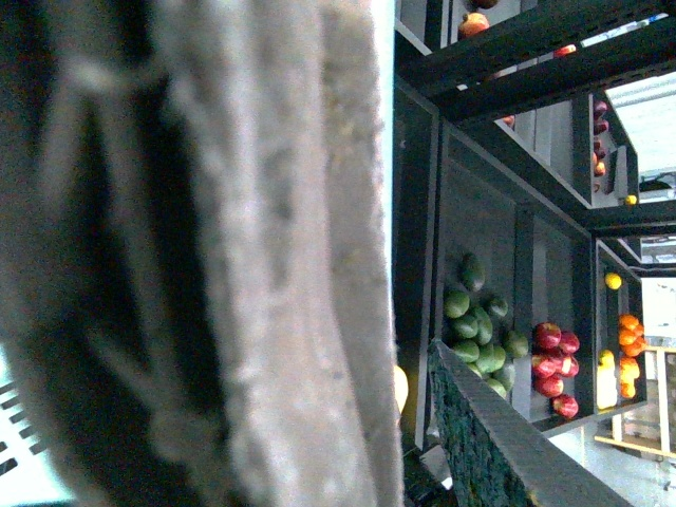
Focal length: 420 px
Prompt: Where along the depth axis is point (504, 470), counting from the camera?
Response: 2.6 in

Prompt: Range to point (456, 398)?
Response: 3.3 in

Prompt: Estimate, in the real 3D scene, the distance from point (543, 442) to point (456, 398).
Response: 0.7 in

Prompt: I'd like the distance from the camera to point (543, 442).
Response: 2.7 in

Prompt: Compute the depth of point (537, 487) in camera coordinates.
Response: 2.3 in

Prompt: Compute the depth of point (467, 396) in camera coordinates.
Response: 3.2 in

